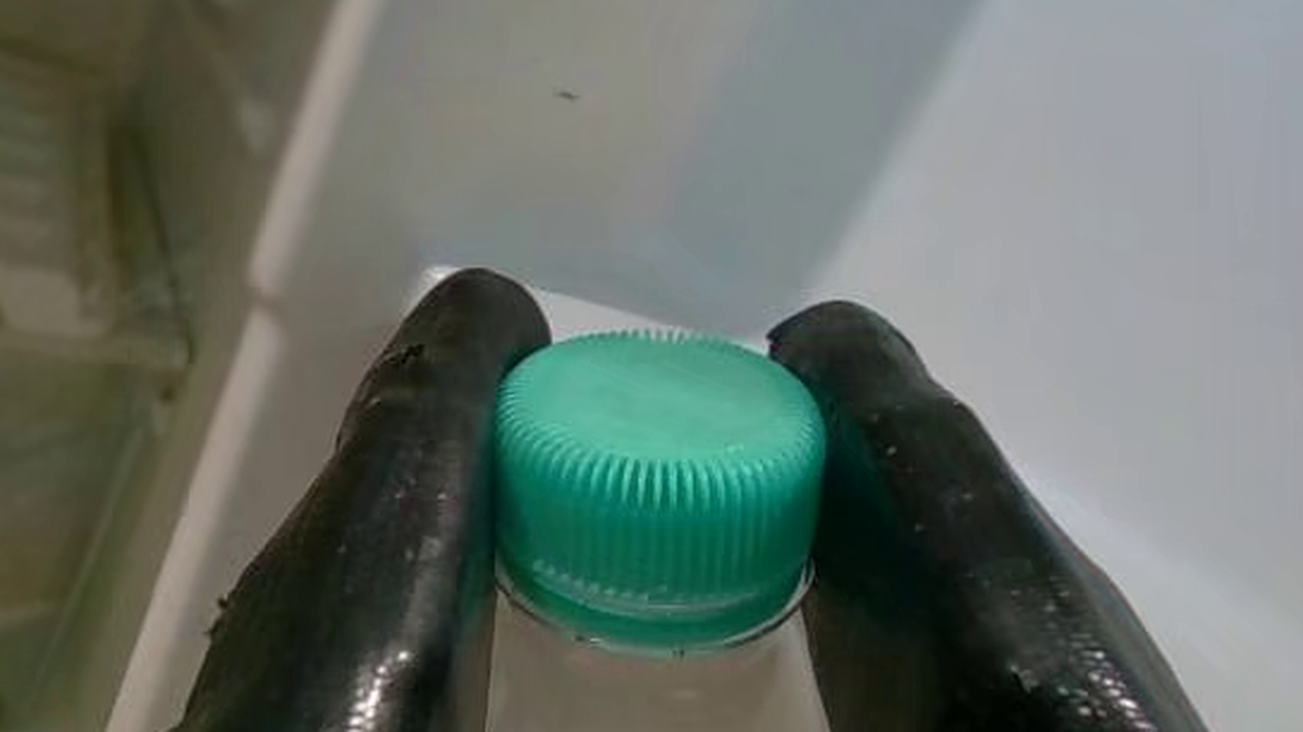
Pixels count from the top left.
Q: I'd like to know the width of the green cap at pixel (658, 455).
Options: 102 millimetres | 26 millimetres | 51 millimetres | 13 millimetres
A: 26 millimetres
